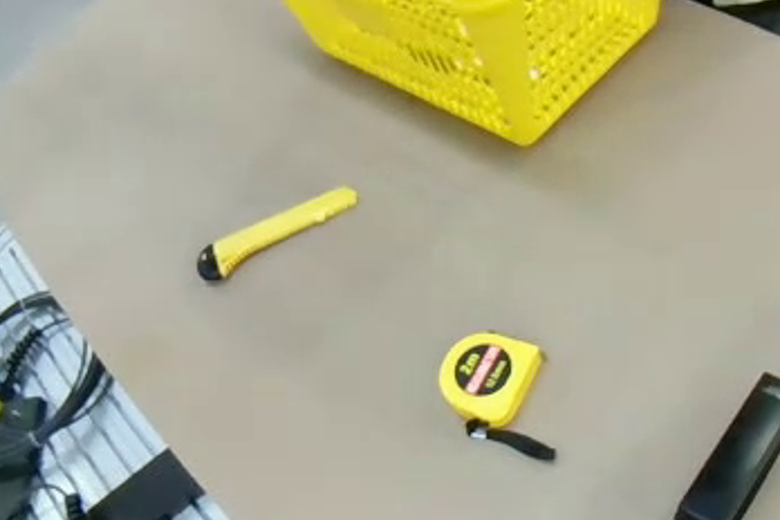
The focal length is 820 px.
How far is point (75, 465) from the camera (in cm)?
76.0
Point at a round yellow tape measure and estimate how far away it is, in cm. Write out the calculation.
Location: (487, 375)
Opposite edges: (487, 332), (500, 441)
Size in pixels = √((500 − 487)² + (441 − 332)²) = 110 px
Real size ≈ 7.3 cm
Distance = focal length × real size / size in pixels = 820 × 7.3 / 110 = 54.4 cm
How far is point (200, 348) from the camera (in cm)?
61.6
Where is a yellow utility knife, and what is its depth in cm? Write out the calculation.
Location: (238, 247)
Opposite edges: (198, 272), (344, 189)
Size in pixels = √((344 − 198)² + (272 − 189)²) = 168 px
Real size ≈ 13.9 cm
Distance = focal length × real size / size in pixels = 820 × 13.9 / 168 = 67.8 cm
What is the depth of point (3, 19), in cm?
295.1
